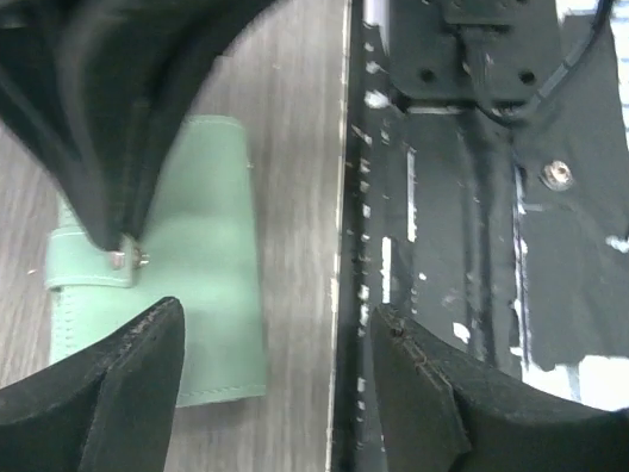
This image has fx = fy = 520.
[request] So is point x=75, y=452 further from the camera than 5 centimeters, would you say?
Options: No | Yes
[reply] Yes
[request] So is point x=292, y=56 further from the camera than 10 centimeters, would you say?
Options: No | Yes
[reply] Yes
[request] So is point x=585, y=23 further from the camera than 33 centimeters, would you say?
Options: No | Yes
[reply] No
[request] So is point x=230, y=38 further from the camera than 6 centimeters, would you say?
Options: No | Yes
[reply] Yes
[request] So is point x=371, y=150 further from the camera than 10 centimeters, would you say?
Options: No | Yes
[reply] Yes
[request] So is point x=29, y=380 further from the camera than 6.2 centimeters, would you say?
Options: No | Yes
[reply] Yes
